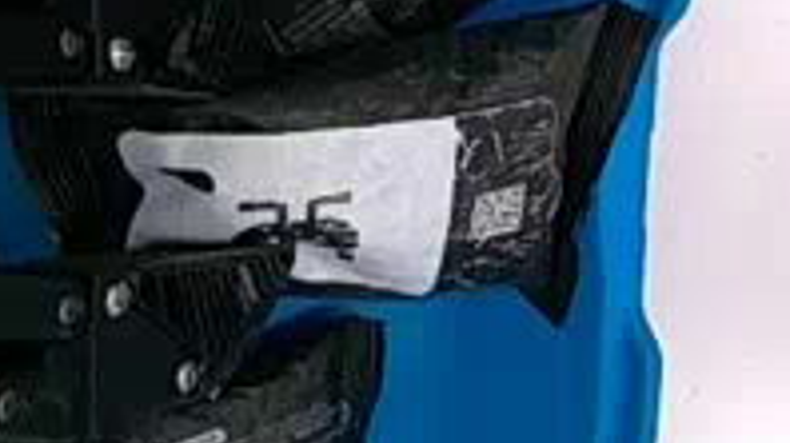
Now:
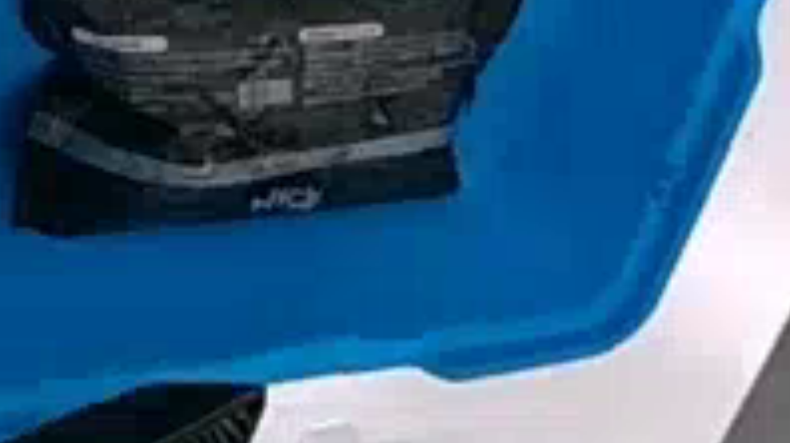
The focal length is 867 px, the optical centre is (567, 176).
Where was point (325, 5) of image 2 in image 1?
[146, 429]
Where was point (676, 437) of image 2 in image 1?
out of view
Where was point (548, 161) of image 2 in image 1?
out of view
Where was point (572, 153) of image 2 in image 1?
out of view
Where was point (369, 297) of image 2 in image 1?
out of view
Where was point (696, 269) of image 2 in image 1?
out of view
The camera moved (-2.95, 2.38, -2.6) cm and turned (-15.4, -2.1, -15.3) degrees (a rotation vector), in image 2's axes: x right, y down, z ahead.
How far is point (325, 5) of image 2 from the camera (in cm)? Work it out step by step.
Same point in image 1: (146, 429)
Lens distortion: small
Corrected for the turn = (146, 429) rotated by (15.4, 2.1, 15.3) degrees = (175, 80)
Parallax in x = 175 − 325 = -150 px
Pixels from centre = 175 − 567 = -392 px
Depth = (focal length × move right − pixels from centre × move ahead) / parallax = (867 × (-2.95) − (-392) × (-2.6)) / (-150) = (-2557.65 − 1019.2) / (-150) = -3576.85 / (-150) = 23.8 cm
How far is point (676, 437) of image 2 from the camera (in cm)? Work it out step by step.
Same point in image 1: out of view, so can't triangulate
Estimated depth ≈ 53.0 cm
